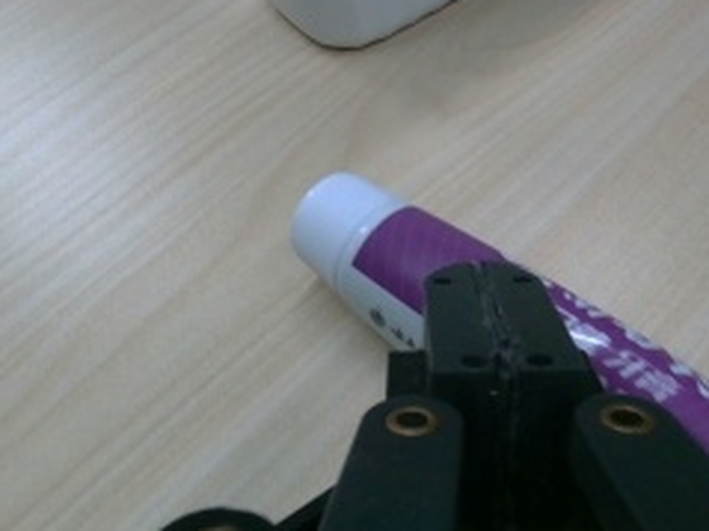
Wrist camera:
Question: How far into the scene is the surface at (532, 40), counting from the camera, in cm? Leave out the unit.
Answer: 22.0

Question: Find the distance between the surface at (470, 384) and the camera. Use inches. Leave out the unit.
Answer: 3.1

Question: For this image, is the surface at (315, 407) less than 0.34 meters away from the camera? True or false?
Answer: True.

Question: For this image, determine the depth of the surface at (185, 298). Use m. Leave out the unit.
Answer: 0.190

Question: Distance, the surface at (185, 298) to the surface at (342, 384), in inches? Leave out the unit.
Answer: 2.2

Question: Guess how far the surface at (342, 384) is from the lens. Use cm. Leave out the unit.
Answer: 16.3

